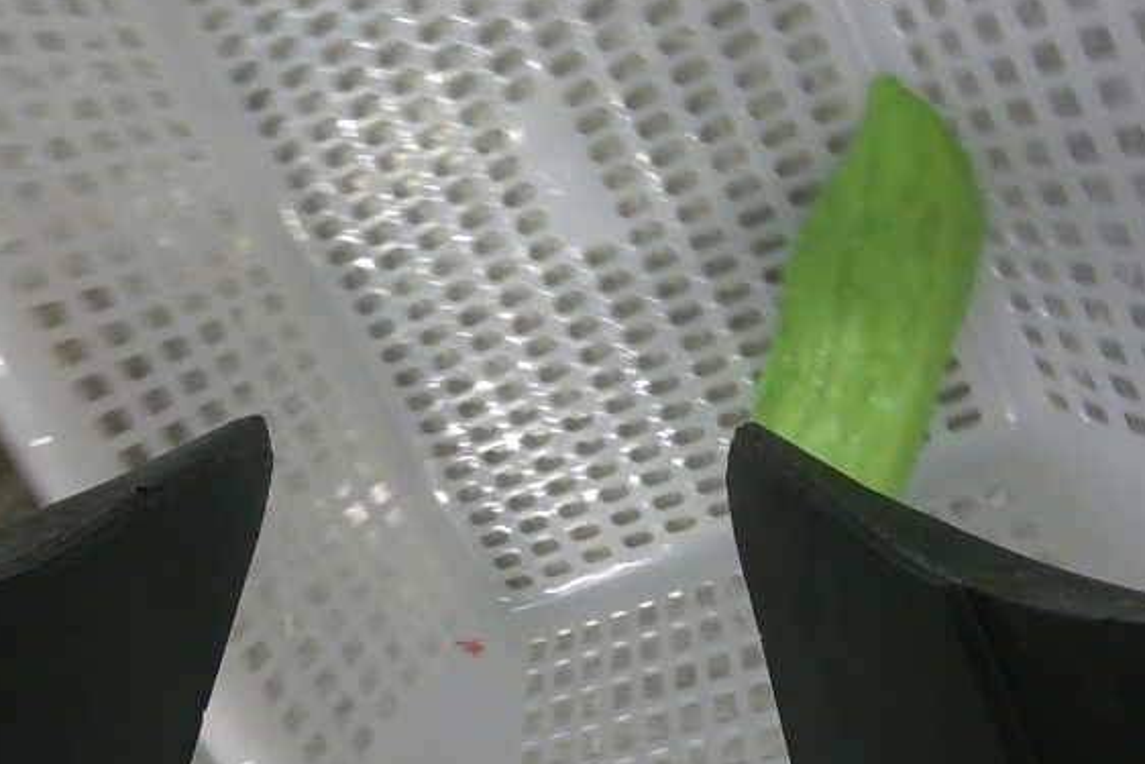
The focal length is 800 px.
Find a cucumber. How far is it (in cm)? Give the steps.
Pixel: (887, 247)
Endpoints: (793, 253), (963, 309)
Size in the image = √((963 − 793)² + (309 − 253)²) = 179 px
Actual size ≈ 4.4 cm
Depth = focal length × actual size / size in the image = 800 × 4.4 / 179 = 19.7 cm
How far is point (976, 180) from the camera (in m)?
0.21
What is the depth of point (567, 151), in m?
0.25
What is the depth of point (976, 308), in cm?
23.7
